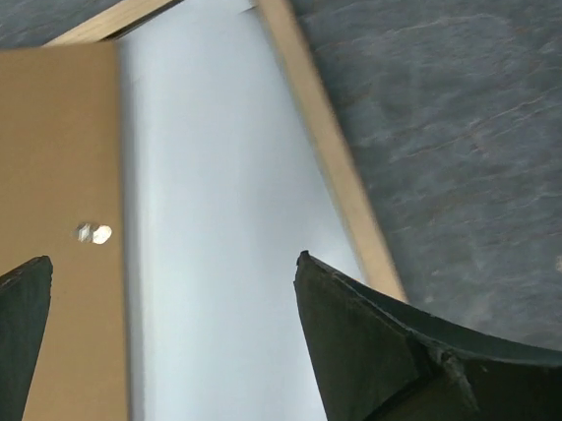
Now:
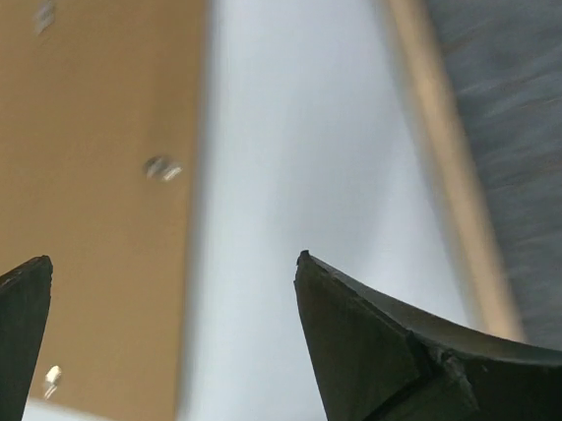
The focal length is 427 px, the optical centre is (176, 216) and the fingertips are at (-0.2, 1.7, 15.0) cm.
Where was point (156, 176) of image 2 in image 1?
[88, 240]
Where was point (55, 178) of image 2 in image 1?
out of view
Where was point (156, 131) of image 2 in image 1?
[85, 195]
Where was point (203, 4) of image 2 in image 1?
[117, 68]
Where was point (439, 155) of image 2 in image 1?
[346, 203]
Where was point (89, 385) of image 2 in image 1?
out of view
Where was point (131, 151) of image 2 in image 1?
[63, 216]
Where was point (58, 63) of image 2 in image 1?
out of view
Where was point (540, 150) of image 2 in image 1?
[436, 191]
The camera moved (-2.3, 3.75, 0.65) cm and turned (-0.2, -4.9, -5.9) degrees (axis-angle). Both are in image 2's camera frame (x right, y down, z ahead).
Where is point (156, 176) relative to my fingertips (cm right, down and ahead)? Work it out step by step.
Same point in image 1: (88, 240)
Lens distortion: small
Corrected for the turn = (88, 240) rotated by (0.2, 4.9, 5.9) degrees = (124, 231)
Parallax in y = 231 − 176 = 55 px
Pixels from centre = 231 − 216 = 15 px
Depth = (focal length × move down − pixels from centre × move ahead) ÷ parallax = (427 × 3.75 − 15 × 0.65) ÷ 55 = (1601.25 − 9.75) ÷ 55 = 1591.5 ÷ 55 = 28.9 cm
Right of the camera = (x − centre x) × depth ÷ focal length = (156 − 176) × 28.9 ÷ 427 = -1.4 cm
Down from the camera = (y − centre y) × depth ÷ focal length = (176 − 216) × 28.9 ÷ 427 = -2.7 cm
From the fingertips = (right, down, depth) − fingertips = (-1.4, -2.7, 28.9) − (-0.2, 1.7, 15.0) = (-1.2, -4.4, 13.9) cm
Between the fingers? no
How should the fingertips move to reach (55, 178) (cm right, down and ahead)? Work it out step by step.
Same point in image 1: out of view, so can't triangulate
Estimated depth ≈ 32.2 cm
Right of the camera = (x − centre x) × depth ÷ focal length = (55 − 176) × 32.2 ÷ 427 = -9.1 cm
Down from the camera = (y − centre y) × depth ÷ focal length = (178 − 216) × 32.2 ÷ 427 = -2.9 cm
From the fingertips = (right, down, depth) − fingertips = (-9.1, -2.9, 32.2) − (-0.2, 1.7, 15.0) = (-8.9, -4.6, 17.2) cm
Between the fingers? no
